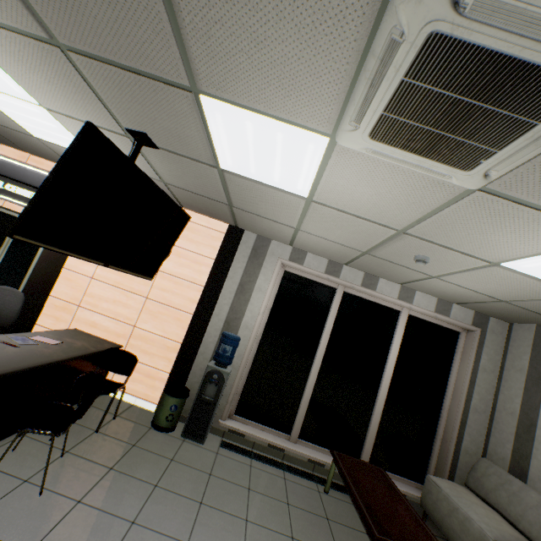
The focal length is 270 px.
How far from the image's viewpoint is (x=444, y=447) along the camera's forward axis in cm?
439

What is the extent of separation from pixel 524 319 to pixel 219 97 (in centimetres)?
519

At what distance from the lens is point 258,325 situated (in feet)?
14.9

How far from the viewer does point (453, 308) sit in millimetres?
4691

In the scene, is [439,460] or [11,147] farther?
[11,147]

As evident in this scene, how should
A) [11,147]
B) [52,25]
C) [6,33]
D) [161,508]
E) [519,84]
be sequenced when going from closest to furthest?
[519,84]
[52,25]
[6,33]
[161,508]
[11,147]

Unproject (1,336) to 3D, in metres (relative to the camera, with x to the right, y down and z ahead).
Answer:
(-3.11, 0.76, 3.12)

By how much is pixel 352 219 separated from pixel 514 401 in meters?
4.01

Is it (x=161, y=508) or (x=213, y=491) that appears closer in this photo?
(x=161, y=508)

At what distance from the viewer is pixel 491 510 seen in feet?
11.5

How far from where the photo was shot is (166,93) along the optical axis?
1968mm

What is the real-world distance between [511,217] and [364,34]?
1.70 m

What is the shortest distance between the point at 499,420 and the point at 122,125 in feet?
21.3

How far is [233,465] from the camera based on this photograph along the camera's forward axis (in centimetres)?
364

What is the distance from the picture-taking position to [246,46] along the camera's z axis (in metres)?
1.39

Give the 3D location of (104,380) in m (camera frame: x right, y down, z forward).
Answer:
(-1.70, 1.13, 2.77)

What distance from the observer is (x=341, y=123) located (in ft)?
5.43

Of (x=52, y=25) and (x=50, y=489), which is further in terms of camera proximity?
(x=50, y=489)

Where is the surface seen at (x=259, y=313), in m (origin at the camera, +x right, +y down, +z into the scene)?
(-0.19, 0.72, 4.56)

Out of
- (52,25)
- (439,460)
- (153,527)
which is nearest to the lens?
(52,25)

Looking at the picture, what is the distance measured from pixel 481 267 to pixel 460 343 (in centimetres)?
243

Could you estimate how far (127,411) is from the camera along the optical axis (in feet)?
13.2

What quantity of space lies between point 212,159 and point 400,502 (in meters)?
4.35
